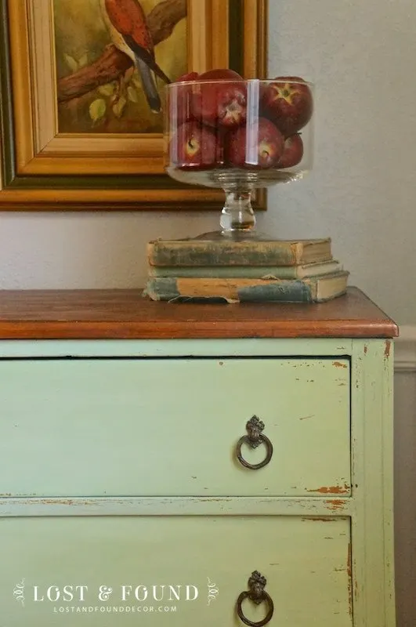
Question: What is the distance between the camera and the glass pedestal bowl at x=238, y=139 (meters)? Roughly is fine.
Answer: approx. 1.34 meters

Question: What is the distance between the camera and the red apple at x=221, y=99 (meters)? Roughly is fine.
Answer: approx. 1.33 meters

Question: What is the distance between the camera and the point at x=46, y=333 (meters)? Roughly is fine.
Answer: approx. 1.23 meters

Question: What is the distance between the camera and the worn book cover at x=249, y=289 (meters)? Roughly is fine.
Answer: approx. 1.32 meters

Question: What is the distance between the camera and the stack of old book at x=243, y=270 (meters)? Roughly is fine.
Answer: approx. 1.34 meters

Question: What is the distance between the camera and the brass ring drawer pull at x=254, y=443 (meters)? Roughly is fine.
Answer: approx. 1.22 meters

